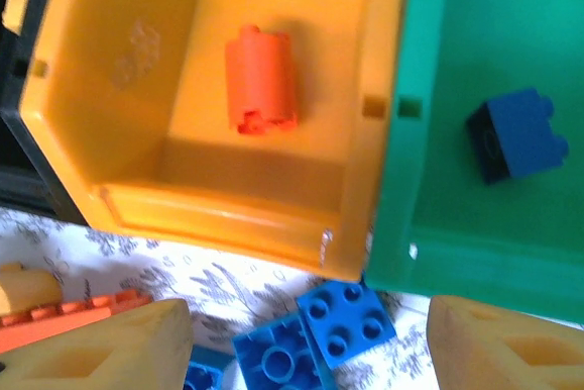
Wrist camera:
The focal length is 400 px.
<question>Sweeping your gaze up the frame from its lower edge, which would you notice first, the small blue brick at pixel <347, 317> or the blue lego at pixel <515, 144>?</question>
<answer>The small blue brick</answer>
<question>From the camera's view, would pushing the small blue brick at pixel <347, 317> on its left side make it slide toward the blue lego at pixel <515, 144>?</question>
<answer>Yes</answer>
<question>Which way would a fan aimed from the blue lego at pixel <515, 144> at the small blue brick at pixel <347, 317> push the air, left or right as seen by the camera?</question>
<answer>Left</answer>
